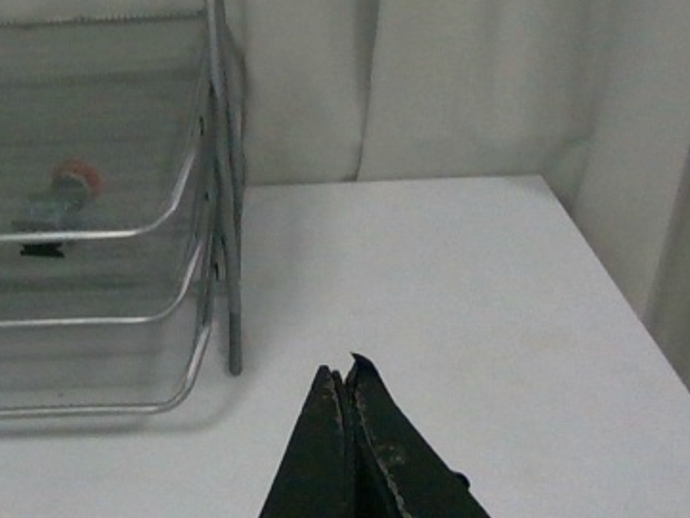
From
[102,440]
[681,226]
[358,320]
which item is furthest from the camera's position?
[681,226]

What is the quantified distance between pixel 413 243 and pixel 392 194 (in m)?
0.085

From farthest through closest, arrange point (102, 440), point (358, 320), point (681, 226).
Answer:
1. point (681, 226)
2. point (358, 320)
3. point (102, 440)

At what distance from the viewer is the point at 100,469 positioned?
0.475 m

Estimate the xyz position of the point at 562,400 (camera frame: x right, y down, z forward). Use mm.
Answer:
(147, 96, 548)

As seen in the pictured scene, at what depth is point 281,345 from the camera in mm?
575

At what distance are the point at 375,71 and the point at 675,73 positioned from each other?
9.53 inches

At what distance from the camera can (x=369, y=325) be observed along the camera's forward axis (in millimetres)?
600

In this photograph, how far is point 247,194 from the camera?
2.453ft

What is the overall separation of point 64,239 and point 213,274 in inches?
5.33

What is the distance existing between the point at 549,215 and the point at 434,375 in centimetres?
25.6

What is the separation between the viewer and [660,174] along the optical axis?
0.686 metres

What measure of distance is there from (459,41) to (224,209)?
0.923ft

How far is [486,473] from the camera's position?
49.3 cm

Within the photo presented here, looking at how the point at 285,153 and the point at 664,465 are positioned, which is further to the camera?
the point at 285,153

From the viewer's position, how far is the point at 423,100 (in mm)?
709

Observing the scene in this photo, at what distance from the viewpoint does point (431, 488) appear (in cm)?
7.8

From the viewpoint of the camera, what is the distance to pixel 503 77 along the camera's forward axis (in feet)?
2.298

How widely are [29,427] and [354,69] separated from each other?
0.405 metres

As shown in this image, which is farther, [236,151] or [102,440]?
[236,151]

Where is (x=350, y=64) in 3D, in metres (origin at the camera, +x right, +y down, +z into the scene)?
(0.005, -0.175, 0.678)

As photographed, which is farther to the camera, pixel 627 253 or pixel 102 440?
pixel 627 253

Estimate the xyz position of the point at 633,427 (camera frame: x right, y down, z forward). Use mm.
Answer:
(186, 109, 529)
